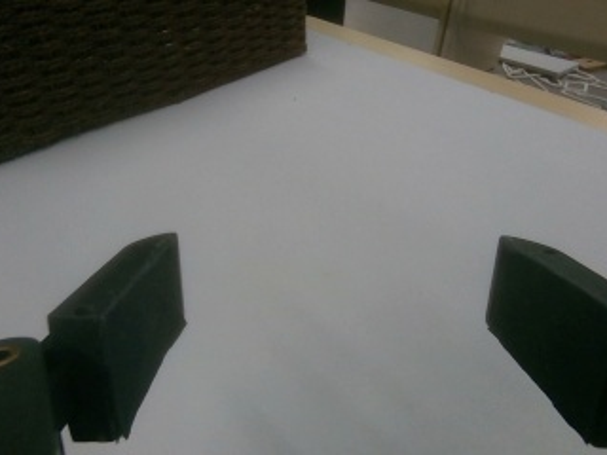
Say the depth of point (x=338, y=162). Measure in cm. Close to 33.5 cm.
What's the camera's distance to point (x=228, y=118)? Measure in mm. About 387 mm.
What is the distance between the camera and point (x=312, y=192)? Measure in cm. Estimated at 30.6 cm.
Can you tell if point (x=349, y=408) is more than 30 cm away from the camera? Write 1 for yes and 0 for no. 0
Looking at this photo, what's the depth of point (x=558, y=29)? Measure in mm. Point (x=558, y=29) sits about 1413 mm away.
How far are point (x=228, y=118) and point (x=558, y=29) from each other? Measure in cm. The distance is about 150.7 cm.
